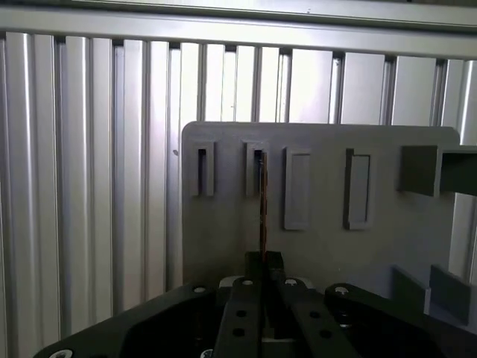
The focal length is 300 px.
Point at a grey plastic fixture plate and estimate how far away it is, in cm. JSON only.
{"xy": [341, 224], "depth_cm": 21.7}
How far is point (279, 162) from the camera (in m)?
0.208
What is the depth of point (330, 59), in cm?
21.4
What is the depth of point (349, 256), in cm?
22.1
